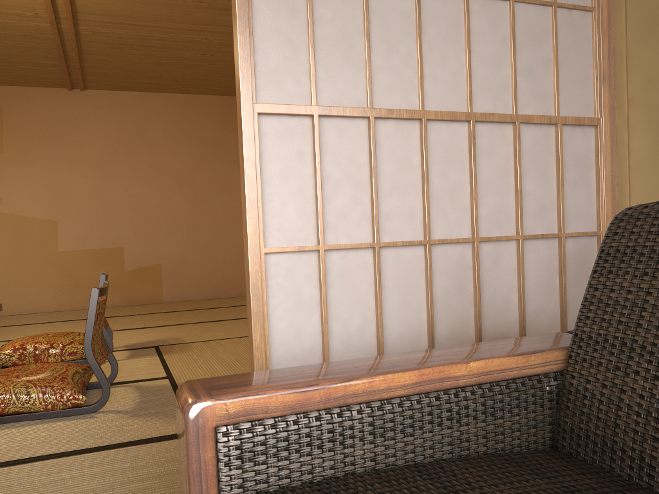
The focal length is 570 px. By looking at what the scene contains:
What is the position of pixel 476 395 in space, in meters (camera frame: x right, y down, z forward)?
(0.23, 0.21, 0.88)

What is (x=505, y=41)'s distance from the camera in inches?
127

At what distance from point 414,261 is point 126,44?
3.74 meters

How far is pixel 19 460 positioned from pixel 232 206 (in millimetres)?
5323

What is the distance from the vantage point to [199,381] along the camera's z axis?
827mm

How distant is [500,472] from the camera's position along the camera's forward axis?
0.78 meters

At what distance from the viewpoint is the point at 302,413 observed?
79 centimetres

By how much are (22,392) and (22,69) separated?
445cm

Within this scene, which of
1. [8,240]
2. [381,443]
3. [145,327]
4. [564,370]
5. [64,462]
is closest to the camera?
[381,443]

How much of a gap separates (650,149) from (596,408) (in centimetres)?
110

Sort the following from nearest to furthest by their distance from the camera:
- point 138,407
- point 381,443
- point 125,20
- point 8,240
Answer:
point 381,443 → point 138,407 → point 125,20 → point 8,240

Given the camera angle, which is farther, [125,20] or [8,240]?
[8,240]

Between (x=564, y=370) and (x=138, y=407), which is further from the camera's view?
(x=138, y=407)

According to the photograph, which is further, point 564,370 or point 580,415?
point 564,370

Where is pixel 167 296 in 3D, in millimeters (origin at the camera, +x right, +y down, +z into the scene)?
(-1947, 463, 6862)

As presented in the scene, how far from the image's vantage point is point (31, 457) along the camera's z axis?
1987mm

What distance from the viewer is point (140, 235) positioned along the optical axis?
6.73 metres

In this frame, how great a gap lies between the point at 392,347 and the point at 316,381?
1.79 m

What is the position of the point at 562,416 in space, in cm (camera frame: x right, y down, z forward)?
(37, 25, 90)

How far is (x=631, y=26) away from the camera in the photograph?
5.27 feet

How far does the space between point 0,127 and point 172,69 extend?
6.67 feet

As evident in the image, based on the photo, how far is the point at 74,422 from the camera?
237 centimetres

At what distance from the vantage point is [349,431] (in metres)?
0.81
